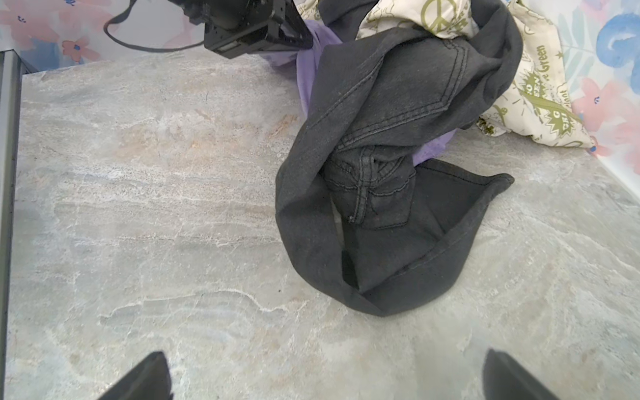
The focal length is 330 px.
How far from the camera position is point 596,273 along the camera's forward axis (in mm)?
367

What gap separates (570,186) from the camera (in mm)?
425

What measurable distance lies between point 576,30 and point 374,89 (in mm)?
392

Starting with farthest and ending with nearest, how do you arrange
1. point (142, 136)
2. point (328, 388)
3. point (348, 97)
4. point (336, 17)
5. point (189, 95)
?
point (189, 95) > point (142, 136) > point (336, 17) > point (328, 388) > point (348, 97)

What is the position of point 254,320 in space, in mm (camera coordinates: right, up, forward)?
(-62, -105, 320)

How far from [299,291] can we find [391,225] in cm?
11.4

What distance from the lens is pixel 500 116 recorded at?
40.2 cm

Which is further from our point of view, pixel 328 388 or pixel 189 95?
pixel 189 95

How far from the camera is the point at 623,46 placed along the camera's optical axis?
1.346ft

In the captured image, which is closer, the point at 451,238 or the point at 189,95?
the point at 451,238

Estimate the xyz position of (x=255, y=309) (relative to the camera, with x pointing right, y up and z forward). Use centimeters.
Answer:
(-6.2, -9.7, 32.5)

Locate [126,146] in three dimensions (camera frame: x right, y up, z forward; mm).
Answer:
(-237, 62, 409)

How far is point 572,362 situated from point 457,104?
10.23 inches

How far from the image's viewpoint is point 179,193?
0.382 m

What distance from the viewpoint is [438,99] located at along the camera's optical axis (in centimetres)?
26.9

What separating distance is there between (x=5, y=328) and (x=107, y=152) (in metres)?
0.188

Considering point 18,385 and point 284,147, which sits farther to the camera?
point 284,147

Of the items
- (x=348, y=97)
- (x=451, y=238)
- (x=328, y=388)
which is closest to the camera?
(x=348, y=97)

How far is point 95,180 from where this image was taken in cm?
38.3

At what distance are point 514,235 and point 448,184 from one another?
9.2 centimetres

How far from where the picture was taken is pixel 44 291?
32.3 centimetres

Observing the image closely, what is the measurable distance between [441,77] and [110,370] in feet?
1.187

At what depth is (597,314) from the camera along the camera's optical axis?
345 mm
